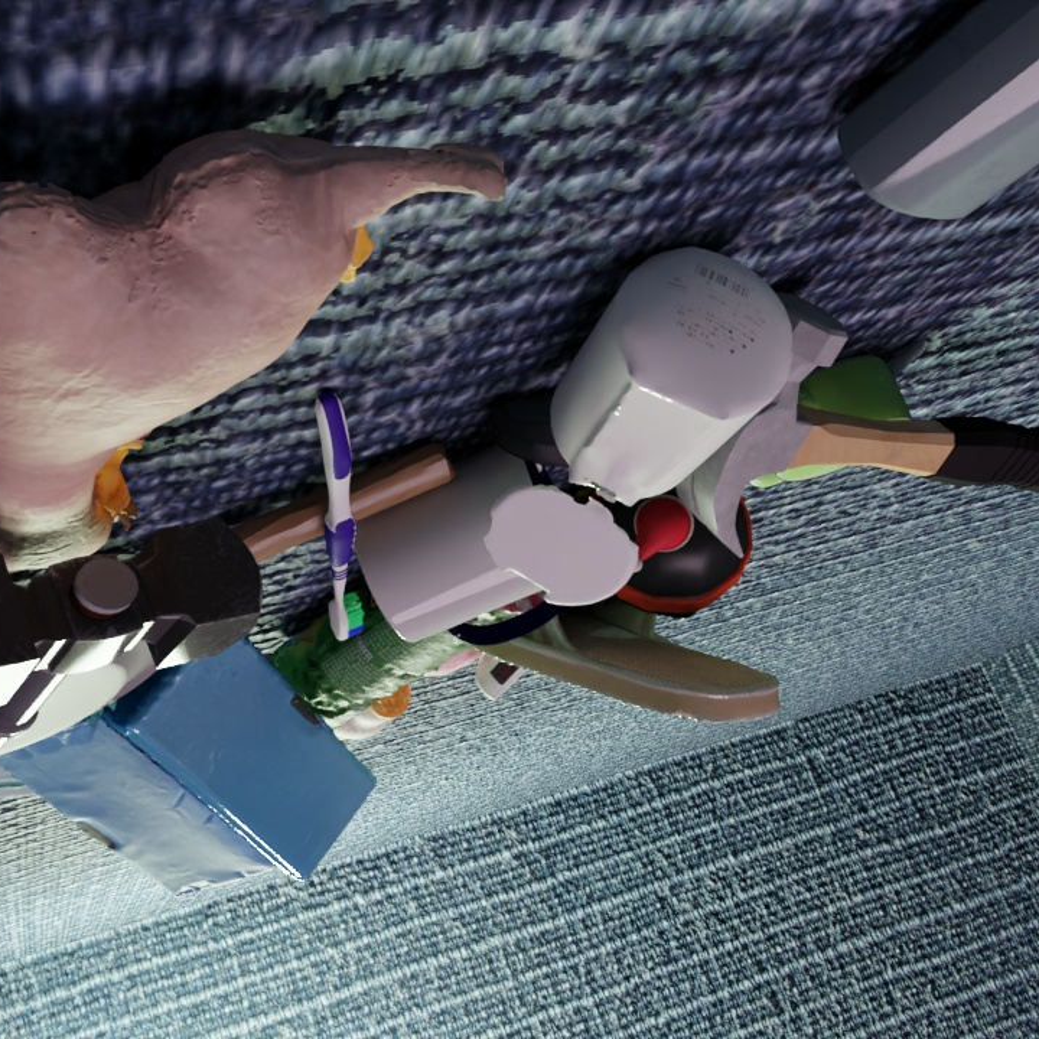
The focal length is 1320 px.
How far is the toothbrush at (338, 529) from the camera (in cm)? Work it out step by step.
Edges: (332, 390), (346, 640)
Real span across the line of sight ≈ 12.0 cm
Span in the image = √((346 - 332)² + (640 - 390)²) = 250 px
Depth = focal length · real span / span in the image = 1320 · 12.0 / 250 = 63.4 cm
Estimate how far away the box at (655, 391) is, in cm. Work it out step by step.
Edges: (567, 482), (775, 292)
Real span across the line of sight ≈ 12.5 cm
Span in the image = √((775 - 567)² + (482 - 292)²) = 282 px
Depth = focal length · real span / span in the image = 1320 · 12.5 / 282 = 58.5 cm
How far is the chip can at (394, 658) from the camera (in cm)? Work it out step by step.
Edges: (329, 723), (518, 612)
Real span across the line of sight ≈ 14.0 cm
Span in the image = √((518 - 329)² + (723 - 612)²) = 219 px
Depth = focal length · real span / span in the image = 1320 · 14.0 / 219 = 84.4 cm
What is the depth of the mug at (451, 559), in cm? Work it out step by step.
Edges: (357, 558), (533, 483)
Real span across the line of sight ≈ 10.1 cm
Span in the image = √((533 - 357)² + (558 - 483)²) = 191 px
Depth = focal length · real span / span in the image = 1320 · 10.1 / 191 = 69.8 cm
